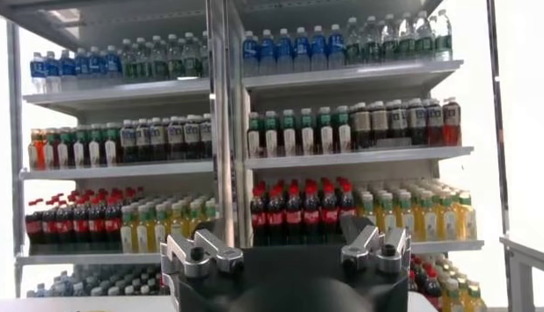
Q1. distance from camera to the surface at (303,72)?
A1. 1.21 m

Q2. Give me the direct distance from the surface at (303,72) to the surface at (297,212).
A2. 0.57 m

Q3. From the camera, how far is the surface at (46,219)?
A3. 1.26 m

Q4. i need the depth for the surface at (142,55)
A4. 1.30 m

Q5. How distant is the surface at (493,81) from the surface at (46,219)?
A5. 1.84 m

Q6. How far is the surface at (237,51) located from the surface at (350,139)?
A6. 0.59 m

Q7. In this picture, how far from the camera is the surface at (297,212)?
A7. 1.16 m

